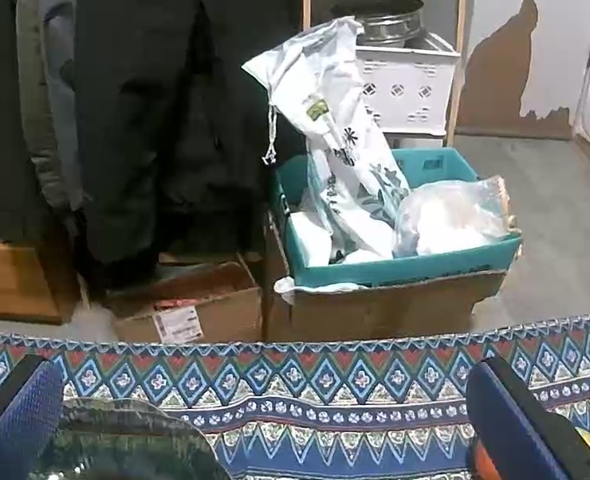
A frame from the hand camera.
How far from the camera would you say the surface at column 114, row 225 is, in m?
It's about 0.653 meters away.
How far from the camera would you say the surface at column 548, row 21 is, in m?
It's about 1.551 meters away.
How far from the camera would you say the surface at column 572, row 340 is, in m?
It's about 0.499 meters away.
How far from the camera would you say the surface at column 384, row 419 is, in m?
It's about 0.443 meters away.
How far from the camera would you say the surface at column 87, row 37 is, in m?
It's about 0.526 meters away.
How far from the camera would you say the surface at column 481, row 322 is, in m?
It's about 1.055 meters away.
